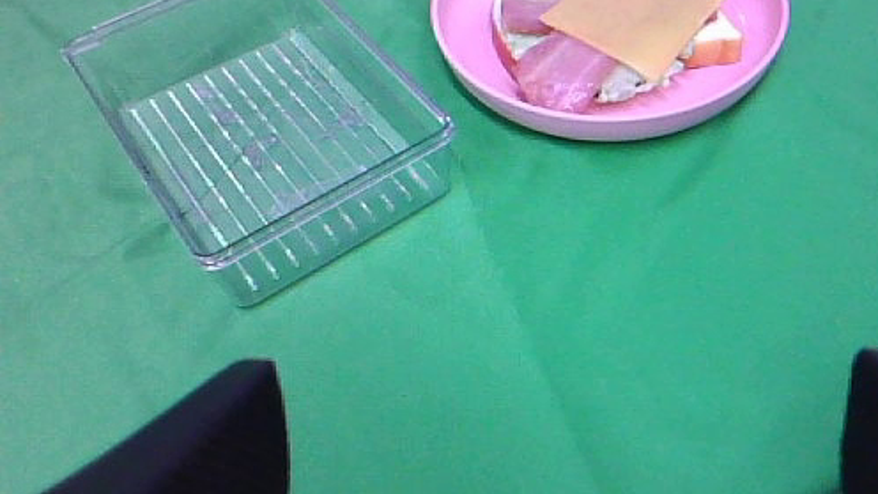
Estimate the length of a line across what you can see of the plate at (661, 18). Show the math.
True span ≈ 20.8 cm
Endpoints: (432, 18), (788, 18)
Span in pixels = 788 - 432 = 356 px
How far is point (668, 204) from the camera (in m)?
0.457
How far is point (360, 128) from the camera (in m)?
0.495
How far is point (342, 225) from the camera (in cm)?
42.9
